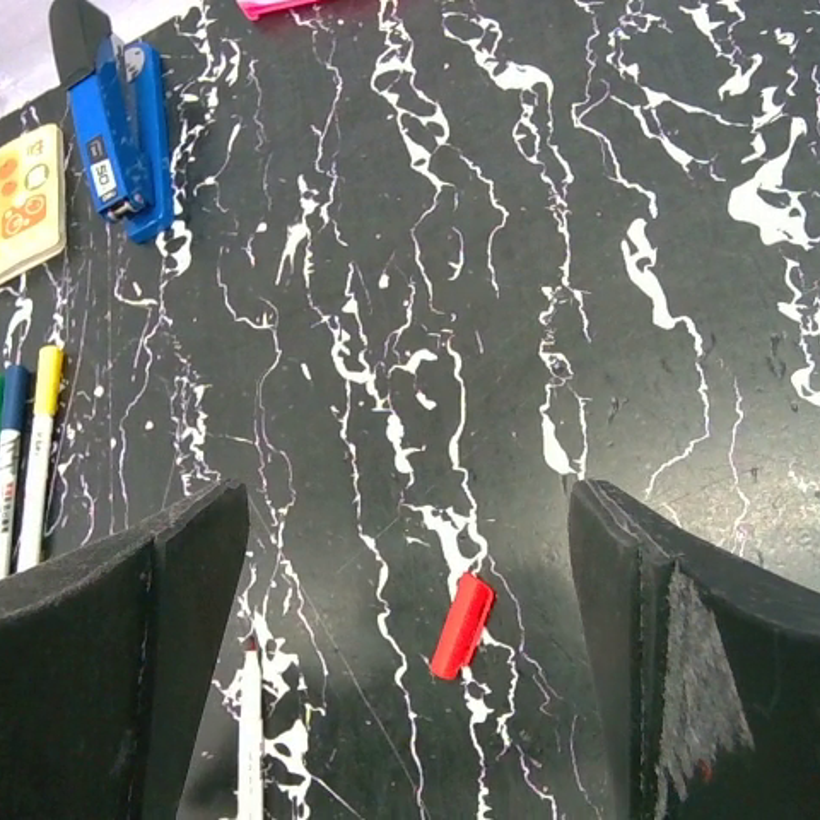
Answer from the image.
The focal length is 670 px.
(1) If you set aside whichever of the yellow cap at (50, 366) and the red cap at (474, 598) is farther from the camera, is the yellow cap at (50, 366) what remains?
(a) yes
(b) no
Solution: (b)
(2) Does the red cap at (474, 598) fall short of being as close to the camera as the yellow cap at (50, 366)?
(a) yes
(b) no
Solution: (b)
(3) Tracing a straight line with your finger from the red cap at (474, 598) toward the yellow cap at (50, 366), do you move right or left?
(a) right
(b) left
Solution: (b)
(4) Is it untrue that the red cap at (474, 598) is not left of the yellow cap at (50, 366)?
(a) no
(b) yes
Solution: (a)
